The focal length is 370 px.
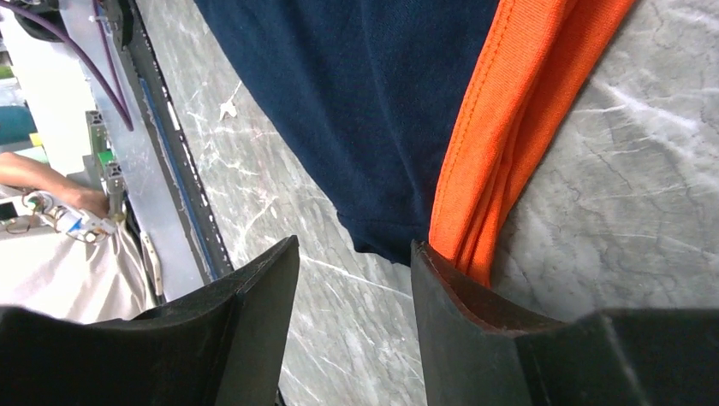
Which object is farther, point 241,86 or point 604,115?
point 241,86

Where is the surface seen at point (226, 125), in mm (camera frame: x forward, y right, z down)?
(276, -99, -58)

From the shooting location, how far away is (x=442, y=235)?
11.8cm

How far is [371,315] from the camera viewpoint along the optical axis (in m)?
0.196

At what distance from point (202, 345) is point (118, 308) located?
1209mm

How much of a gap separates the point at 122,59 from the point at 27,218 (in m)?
0.746

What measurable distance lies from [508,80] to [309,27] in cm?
8.7

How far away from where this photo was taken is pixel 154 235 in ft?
2.203

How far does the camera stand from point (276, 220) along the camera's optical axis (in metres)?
0.255

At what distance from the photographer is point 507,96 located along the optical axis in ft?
0.300

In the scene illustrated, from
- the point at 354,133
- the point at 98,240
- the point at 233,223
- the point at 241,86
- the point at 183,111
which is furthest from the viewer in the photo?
the point at 98,240

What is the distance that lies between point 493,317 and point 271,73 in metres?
0.135

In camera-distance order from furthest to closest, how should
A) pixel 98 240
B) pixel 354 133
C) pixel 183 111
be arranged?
pixel 98 240, pixel 183 111, pixel 354 133

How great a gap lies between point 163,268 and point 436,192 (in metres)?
0.710

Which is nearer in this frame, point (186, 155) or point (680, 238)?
point (680, 238)

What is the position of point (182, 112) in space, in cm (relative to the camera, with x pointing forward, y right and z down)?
(35.4, -16.8, -8.6)

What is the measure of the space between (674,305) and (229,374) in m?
0.105

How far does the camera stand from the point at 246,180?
0.906 feet

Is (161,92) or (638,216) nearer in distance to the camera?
(638,216)

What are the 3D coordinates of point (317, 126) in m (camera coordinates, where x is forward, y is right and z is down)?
(0.154, -0.017, -0.032)

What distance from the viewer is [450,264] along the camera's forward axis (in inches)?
4.42

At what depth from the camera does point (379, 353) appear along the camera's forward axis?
19.9 centimetres

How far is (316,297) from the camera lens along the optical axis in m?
0.240
